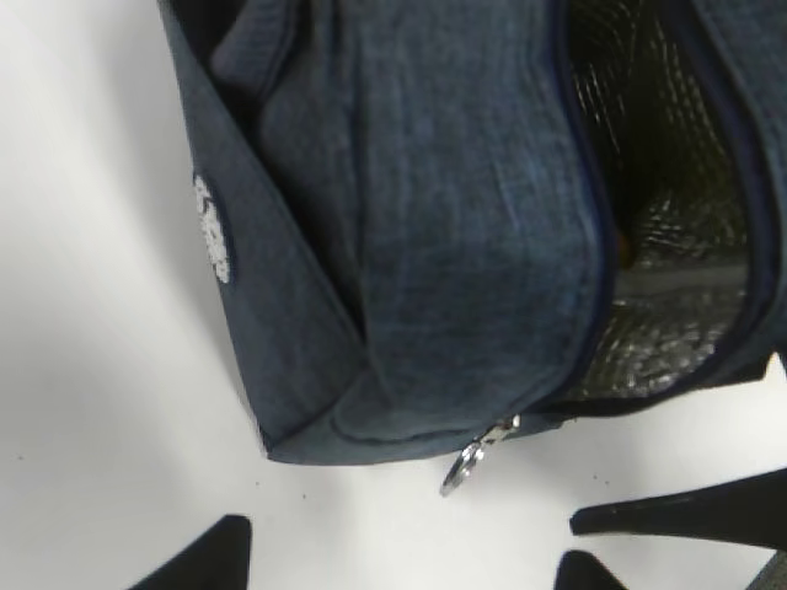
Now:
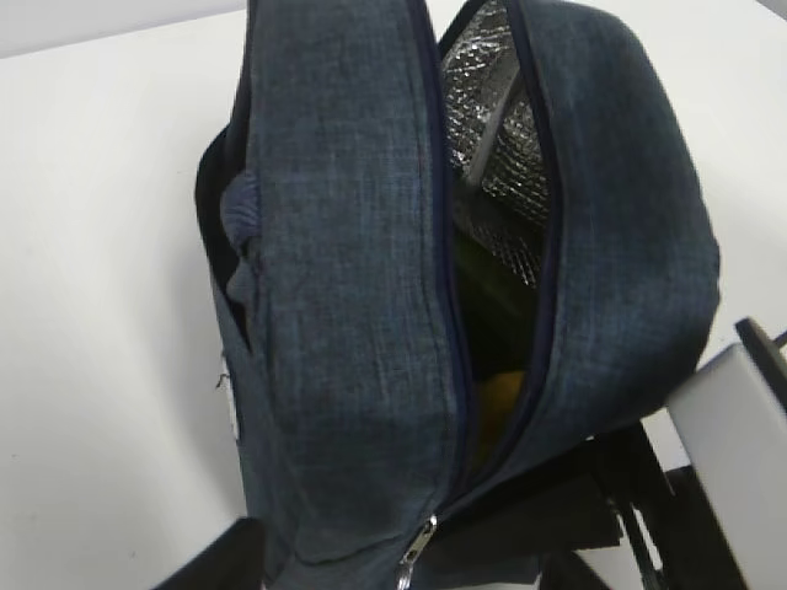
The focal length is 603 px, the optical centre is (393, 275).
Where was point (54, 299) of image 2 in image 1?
out of view
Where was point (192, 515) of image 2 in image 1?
[129, 358]
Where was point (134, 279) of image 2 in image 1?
[39, 66]
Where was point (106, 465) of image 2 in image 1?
[16, 296]
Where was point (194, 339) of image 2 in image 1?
[123, 149]
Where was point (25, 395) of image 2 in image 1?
out of view
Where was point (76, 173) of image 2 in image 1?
out of view
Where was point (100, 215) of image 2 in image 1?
out of view
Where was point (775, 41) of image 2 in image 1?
out of view
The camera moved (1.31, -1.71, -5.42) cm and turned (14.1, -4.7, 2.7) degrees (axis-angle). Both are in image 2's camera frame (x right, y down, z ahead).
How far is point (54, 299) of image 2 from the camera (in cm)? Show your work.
In image 1: out of view, so can't triangulate
Depth by eye ≈ 32.7 cm
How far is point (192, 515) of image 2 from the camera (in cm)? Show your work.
In image 1: (129, 358)
Lens distortion: small
With the camera's turn undone = (129, 358) rotated by (-14.1, 4.7, -2.7) degrees = (178, 524)
Parallax in x = 178 - 192 = -14 px
Pixels from centre = 178 - 393 = -215 px
Depth = (focal length × move right - pixels from centre × move ahead) / parallax = (603 × 1.31 - (-215) × (-5.42)) / (-14) = (789.93 - 1165.3) / (-14) = -375.37 / (-14) = 26.8 cm
